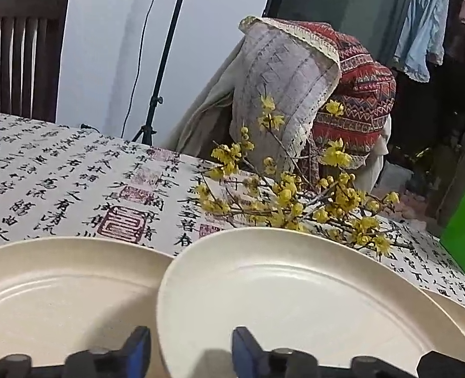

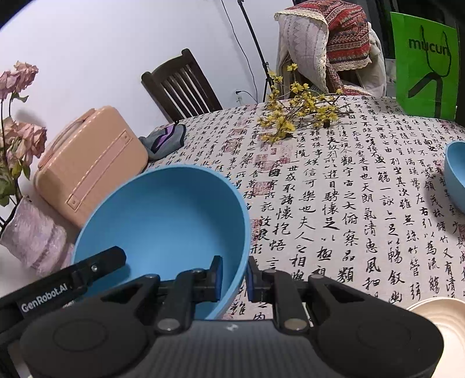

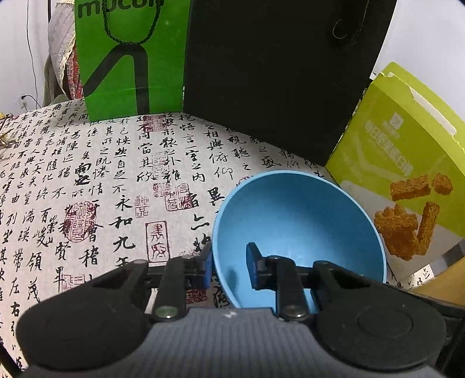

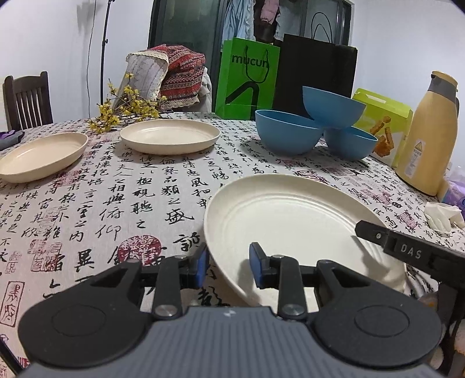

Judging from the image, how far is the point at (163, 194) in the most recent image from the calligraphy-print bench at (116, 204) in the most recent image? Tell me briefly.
My estimate is 5.7cm.
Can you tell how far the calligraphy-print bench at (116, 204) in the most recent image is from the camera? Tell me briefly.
22.1cm or so.
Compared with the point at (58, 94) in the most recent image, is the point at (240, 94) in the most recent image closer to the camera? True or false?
True
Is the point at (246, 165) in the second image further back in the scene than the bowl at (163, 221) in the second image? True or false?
True
